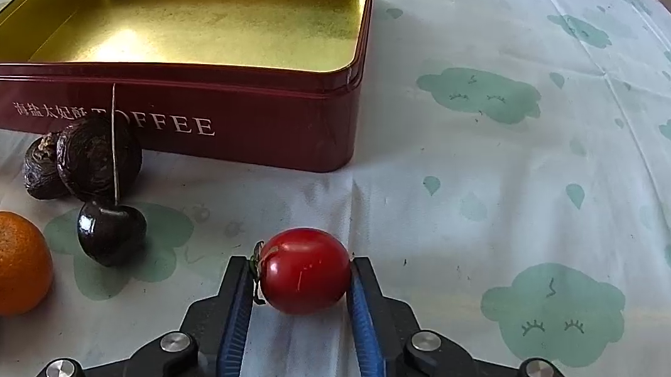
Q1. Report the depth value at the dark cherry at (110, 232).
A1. Estimated at 5.0 inches.

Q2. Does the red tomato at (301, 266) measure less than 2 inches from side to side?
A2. Yes.

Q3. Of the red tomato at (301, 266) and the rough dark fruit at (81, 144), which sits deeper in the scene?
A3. The rough dark fruit, I'd say.

